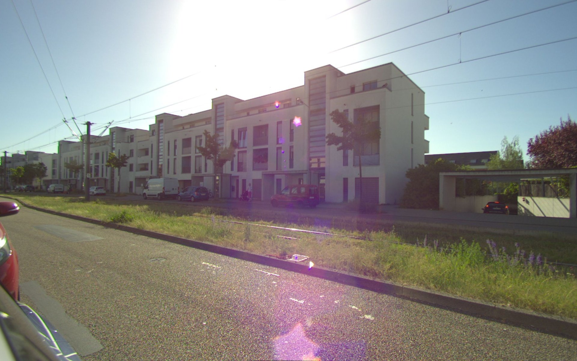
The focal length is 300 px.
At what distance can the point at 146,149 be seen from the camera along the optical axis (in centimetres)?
5694

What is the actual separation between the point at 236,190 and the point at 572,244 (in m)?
34.3

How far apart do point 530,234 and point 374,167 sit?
16.5 meters

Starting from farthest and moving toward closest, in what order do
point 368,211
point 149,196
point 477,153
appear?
point 477,153 → point 149,196 → point 368,211

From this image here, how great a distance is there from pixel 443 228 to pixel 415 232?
1877 mm

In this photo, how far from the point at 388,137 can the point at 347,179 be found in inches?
199

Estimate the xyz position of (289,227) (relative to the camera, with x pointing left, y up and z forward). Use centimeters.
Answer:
(-21, -176, 1121)

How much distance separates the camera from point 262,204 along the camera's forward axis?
1056 inches

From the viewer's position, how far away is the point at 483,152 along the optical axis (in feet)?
214

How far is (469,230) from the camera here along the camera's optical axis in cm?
1058

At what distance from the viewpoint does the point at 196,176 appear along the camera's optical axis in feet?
123

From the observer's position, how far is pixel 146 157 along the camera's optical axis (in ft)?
185

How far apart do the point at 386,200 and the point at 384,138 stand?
508 cm

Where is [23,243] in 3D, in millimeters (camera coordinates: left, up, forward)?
(6583, -1561, 7567)

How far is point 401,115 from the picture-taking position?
28.9m

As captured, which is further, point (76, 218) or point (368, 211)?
point (368, 211)

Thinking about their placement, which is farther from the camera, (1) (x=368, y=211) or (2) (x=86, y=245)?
(1) (x=368, y=211)

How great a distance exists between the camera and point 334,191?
93.7 feet

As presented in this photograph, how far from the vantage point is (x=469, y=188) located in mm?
25938

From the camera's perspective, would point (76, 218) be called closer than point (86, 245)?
No

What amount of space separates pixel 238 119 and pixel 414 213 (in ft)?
83.6

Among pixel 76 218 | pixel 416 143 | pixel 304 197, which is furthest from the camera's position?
pixel 416 143

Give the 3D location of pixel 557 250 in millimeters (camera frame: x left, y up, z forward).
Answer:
(-6519, -1639, 7146)
